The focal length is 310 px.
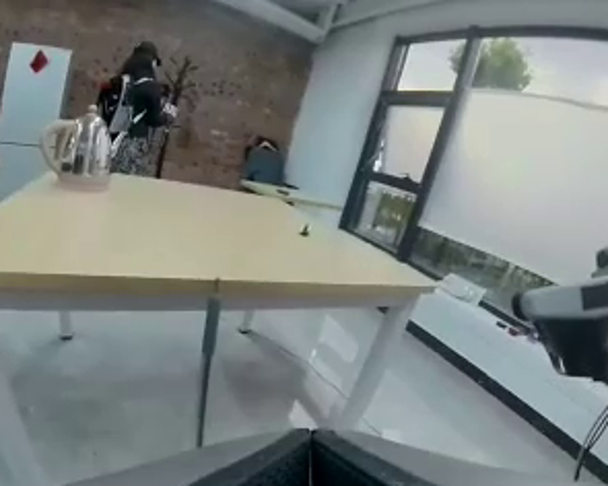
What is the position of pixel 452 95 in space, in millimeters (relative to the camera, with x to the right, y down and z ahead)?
(1256, -1288, 2439)

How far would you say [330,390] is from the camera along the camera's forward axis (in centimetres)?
136.3

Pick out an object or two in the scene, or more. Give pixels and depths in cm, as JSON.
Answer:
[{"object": "jug", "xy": [75, 145], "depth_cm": 72.4}]

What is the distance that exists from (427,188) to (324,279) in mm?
2349

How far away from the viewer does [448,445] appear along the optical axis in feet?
3.742

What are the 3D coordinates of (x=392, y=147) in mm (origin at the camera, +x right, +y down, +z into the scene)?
(900, -993, 3097)

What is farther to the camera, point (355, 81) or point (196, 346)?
point (355, 81)

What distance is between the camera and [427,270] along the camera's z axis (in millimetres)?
2549

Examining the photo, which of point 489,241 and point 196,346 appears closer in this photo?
point 196,346

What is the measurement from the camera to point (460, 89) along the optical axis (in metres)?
2.393

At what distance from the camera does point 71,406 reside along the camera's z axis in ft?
2.732

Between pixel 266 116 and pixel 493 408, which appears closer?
pixel 493 408

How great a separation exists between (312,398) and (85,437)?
913 millimetres

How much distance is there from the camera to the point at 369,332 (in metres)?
2.090

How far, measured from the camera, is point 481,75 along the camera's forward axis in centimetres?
228.3

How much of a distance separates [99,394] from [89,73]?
3.148m

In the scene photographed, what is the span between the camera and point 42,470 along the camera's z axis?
1.902ft

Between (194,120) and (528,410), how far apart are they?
3.948 meters
